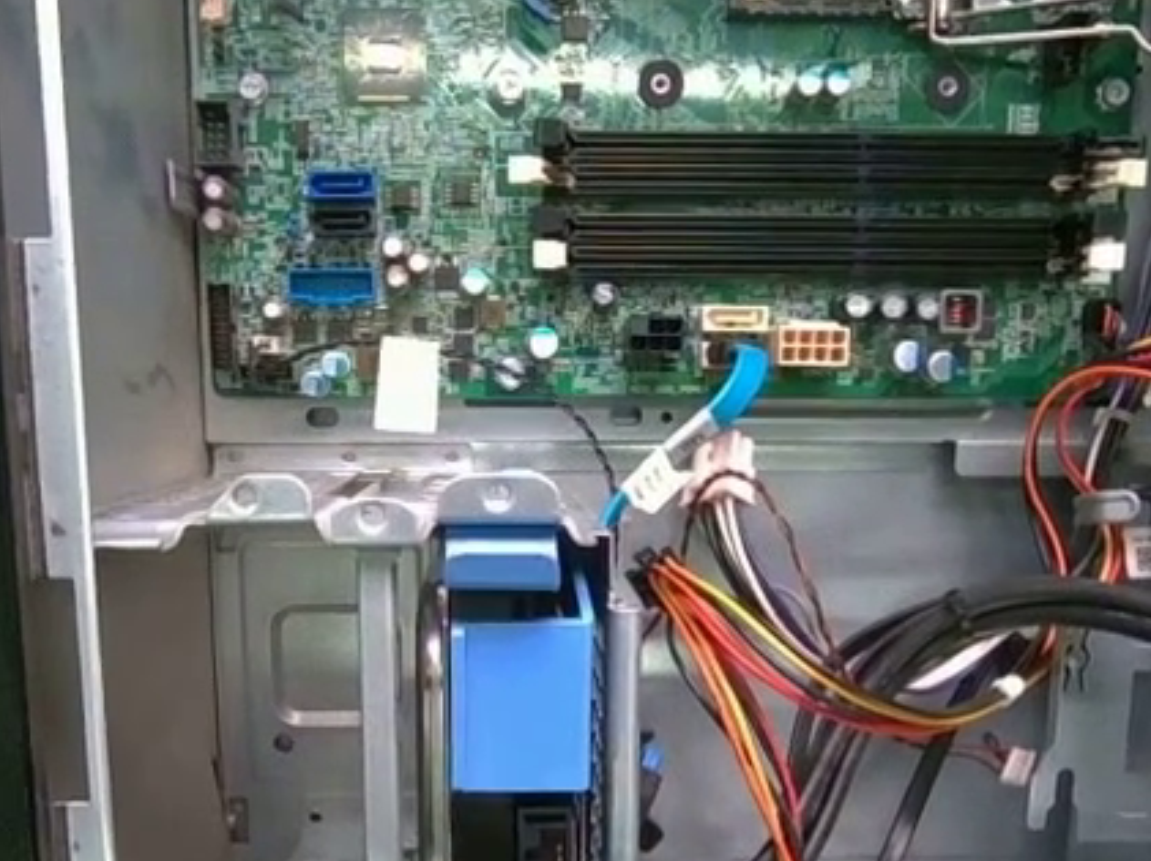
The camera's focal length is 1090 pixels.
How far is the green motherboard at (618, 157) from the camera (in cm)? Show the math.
True size ≈ 23.2 cm
Endpoints: (198, 157), (1086, 157)
Apparent size = 1086 - 198 = 888 px
Depth = focal length × true size / apparent size = 1090 × 23.2 / 888 = 28.5 cm
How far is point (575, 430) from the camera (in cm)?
30.6
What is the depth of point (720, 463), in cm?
30.0
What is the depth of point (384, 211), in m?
0.289
